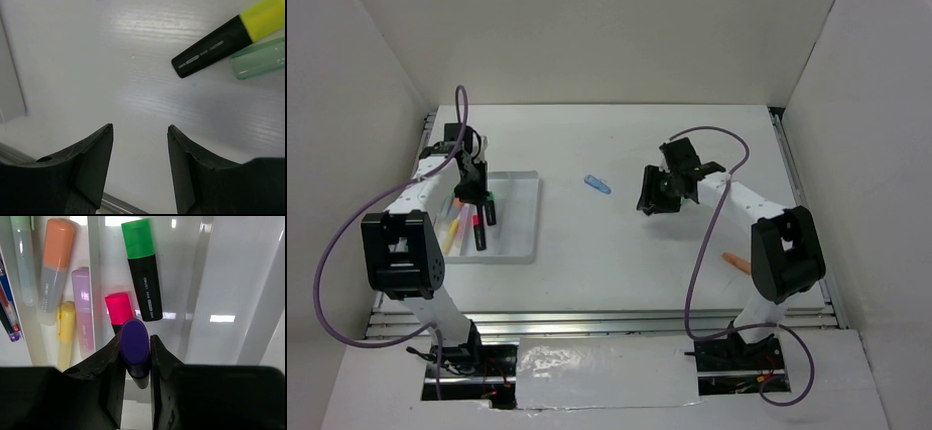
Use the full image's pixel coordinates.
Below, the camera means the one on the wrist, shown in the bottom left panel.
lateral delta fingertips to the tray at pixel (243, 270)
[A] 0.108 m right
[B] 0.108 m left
A
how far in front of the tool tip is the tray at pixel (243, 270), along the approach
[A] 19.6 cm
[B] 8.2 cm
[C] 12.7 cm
B
